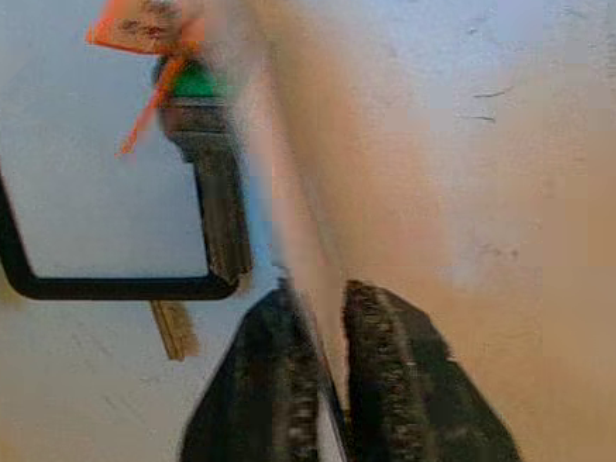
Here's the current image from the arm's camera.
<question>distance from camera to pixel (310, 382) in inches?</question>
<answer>Approx. 3.0 inches</answer>
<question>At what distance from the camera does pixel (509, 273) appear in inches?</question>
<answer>Approx. 4.8 inches</answer>
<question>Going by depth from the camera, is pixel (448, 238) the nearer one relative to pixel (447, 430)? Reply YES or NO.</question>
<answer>NO</answer>
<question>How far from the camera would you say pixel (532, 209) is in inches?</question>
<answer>Approx. 4.5 inches</answer>
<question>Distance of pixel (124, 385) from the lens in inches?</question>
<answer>Approx. 7.7 inches</answer>
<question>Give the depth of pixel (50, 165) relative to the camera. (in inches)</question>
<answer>Approx. 5.0 inches</answer>
